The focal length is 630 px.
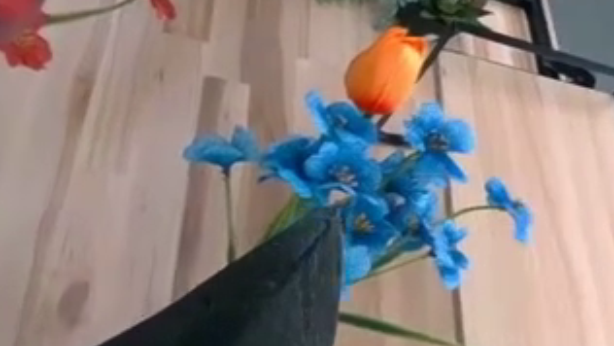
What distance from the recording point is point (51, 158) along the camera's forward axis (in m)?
0.550

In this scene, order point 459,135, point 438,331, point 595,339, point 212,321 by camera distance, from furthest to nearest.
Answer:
point 438,331
point 595,339
point 459,135
point 212,321

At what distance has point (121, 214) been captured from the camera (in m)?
0.545

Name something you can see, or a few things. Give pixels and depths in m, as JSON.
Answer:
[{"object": "blue flowers", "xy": [368, 170], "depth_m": 0.255}]

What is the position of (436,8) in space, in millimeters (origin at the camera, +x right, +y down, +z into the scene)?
(140, -178, 660)

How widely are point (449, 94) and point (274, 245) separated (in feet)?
1.430

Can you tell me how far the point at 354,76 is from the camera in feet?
0.989

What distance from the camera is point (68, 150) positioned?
557mm

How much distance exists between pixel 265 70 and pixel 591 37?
79.57 inches

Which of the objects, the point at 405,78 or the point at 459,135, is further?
the point at 405,78

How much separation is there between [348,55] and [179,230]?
0.268 m

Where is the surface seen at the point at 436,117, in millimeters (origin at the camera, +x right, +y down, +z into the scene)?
(54, -23, 257)

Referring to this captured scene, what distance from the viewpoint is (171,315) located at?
0.073 m

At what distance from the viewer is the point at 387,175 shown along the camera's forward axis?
0.271m

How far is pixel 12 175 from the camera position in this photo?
535 mm

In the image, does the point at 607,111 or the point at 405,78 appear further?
the point at 607,111

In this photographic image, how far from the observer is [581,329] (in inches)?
17.32

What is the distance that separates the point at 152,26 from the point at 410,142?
17.52 inches
